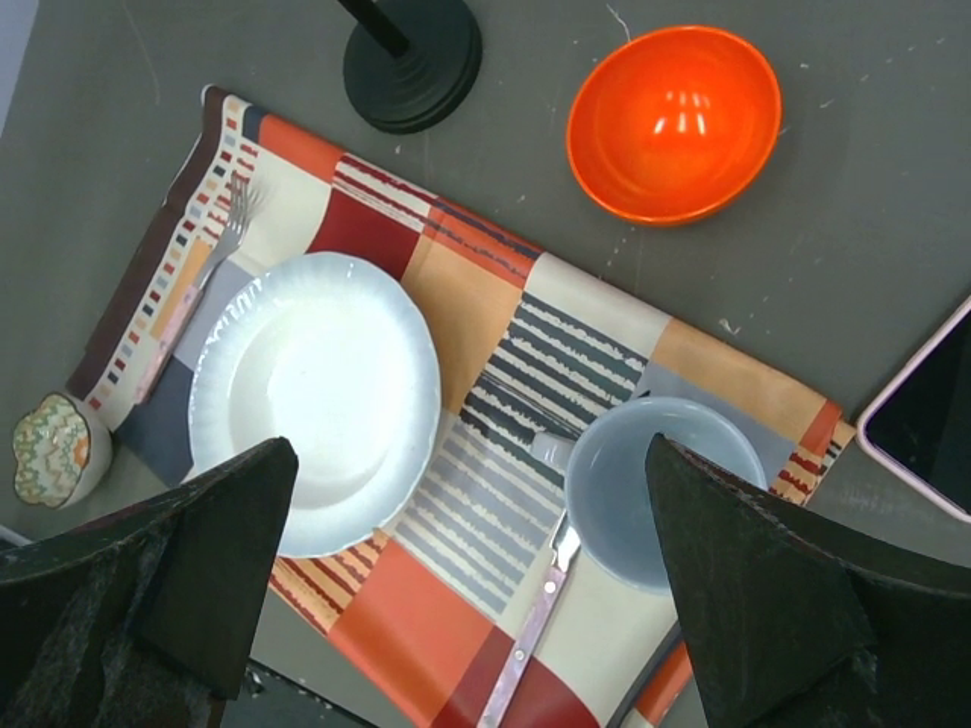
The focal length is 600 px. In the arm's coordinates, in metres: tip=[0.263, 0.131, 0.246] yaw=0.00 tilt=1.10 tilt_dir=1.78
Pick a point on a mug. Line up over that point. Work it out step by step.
Mug: at (601, 466)
Where the gripper would land: (585, 464)
Gap right in the image ≈ 0.005 m
Gap up in the image ≈ -0.001 m
Image right, in the arm's axes = (cos(yaw), sin(yaw)) = (cos(0.00), sin(0.00)) = (1.000, 0.000)
Image up, in the arm's axes = (-sin(yaw), cos(yaw)) = (0.000, 1.000)
Move = gap right × image right + gap up × image up = 0.005 × (1.000, 0.000) + (-0.001) × (0.000, 1.000) = (0.005, -0.001) m
Target = tip + move = (0.263, 0.131) + (0.005, -0.001) = (0.268, 0.130) m
Length of the move = √(0.005² + (-0.001)²) = 0.005 m
Lined up before moving (within 0.02 m)? 0.005 < 0.02, so yes
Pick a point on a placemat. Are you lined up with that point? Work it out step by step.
Placemat: at (543, 348)
Where the gripper would land: (585, 464)
Gap right in the image ≈ -0.042 m
Gap up in the image ≈ 0.077 m
Image right, in the arm's axes = (cos(yaw), sin(yaw)) = (cos(0.00), sin(0.00)) = (1.000, 0.000)
Image up, in the arm's axes = (-sin(yaw), cos(yaw)) = (0.000, 1.000)
Move = gap right × image right + gap up × image up = -0.042 × (1.000, 0.000) + 0.077 × (0.000, 1.000) = (-0.042, 0.077) m
Target = tip + move = (0.263, 0.131) + (-0.042, 0.077) = (0.221, 0.208) m
Length of the move = √((-0.042)² + 0.077²) = 0.088 m
Lined up (within 0.02 m)? 0.088 ≥ 0.02, so no
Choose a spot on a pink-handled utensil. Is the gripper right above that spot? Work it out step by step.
Pink-handled utensil: at (237, 220)
Where the gripper would land: (585, 464)
Gap right in the image ≈ -0.308 m
Gap up in the image ≈ 0.207 m
Image right, in the arm's axes = (cos(yaw), sin(yaw)) = (cos(0.00), sin(0.00)) = (1.000, 0.000)
Image up, in the arm's axes = (-sin(yaw), cos(yaw)) = (0.000, 1.000)
Move = gap right × image right + gap up × image up = -0.308 × (1.000, 0.000) + 0.207 × (0.000, 1.000) = (-0.308, 0.207) m
Target = tip + move = (0.263, 0.131) + (-0.308, 0.207) = (-0.045, 0.338) m
Length of the move = √((-0.308)² + 0.207²) = 0.371 m
Lined up (within 0.02 m)? 0.371 ≥ 0.02, so no
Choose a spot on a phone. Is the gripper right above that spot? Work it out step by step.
Phone: at (915, 428)
Where the gripper would land: (585, 464)
Gap right in the image ≈ 0.154 m
Gap up in the image ≈ 0.019 m
Image right, in the arm's axes = (cos(yaw), sin(yaw)) = (cos(0.00), sin(0.00)) = (1.000, 0.000)
Image up, in the arm's axes = (-sin(yaw), cos(yaw)) = (0.000, 1.000)
Move = gap right × image right + gap up × image up = 0.154 × (1.000, 0.000) + 0.019 × (0.000, 1.000) = (0.154, 0.019) m
Target = tip + move = (0.263, 0.131) + (0.154, 0.019) = (0.417, 0.150) m
Length of the move = √(0.154² + 0.019²) = 0.155 m
Lined up (within 0.02 m)? 0.155 ≥ 0.02, so no
